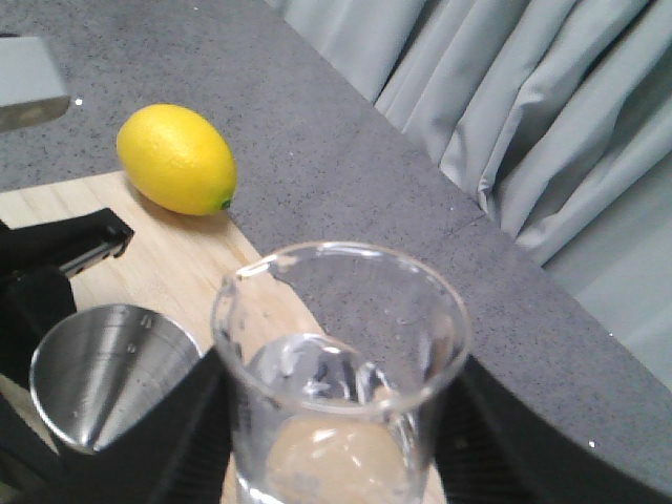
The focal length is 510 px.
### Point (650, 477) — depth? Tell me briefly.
Approximately 43.2 cm.

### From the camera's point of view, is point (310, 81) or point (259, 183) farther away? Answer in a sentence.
Point (310, 81) is further.

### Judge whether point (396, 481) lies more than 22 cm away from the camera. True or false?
False

